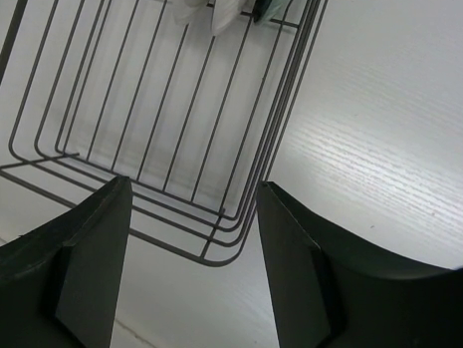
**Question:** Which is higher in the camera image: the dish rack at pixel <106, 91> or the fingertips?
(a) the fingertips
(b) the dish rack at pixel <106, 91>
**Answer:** b

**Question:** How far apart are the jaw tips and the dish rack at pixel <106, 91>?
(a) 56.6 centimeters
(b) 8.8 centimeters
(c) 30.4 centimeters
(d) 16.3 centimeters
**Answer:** c

